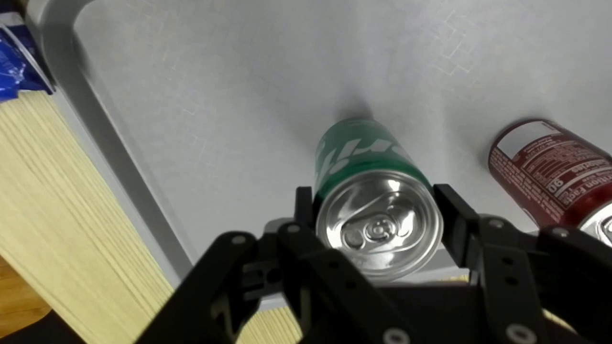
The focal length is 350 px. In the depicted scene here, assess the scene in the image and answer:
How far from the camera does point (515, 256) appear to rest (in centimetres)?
9.5

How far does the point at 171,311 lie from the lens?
0.08m

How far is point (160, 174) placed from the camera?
0.29 meters

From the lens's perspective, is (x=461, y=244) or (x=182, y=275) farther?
(x=182, y=275)

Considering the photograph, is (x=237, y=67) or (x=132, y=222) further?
(x=132, y=222)

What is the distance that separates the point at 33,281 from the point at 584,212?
0.46m

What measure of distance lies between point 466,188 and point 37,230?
1.253ft

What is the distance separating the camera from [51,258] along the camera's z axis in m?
0.34

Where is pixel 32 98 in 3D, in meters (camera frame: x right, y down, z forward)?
(-0.209, -0.053, 0.264)

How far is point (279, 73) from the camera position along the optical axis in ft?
0.81

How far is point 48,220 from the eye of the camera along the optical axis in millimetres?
316

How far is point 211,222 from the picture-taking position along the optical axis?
307 mm

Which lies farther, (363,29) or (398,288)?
(363,29)

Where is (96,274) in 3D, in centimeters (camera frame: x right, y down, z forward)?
(-21.0, 10.5, 34.5)

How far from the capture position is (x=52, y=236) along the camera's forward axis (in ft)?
1.07

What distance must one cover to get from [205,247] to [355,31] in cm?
22.4

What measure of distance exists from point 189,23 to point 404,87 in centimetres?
15.3
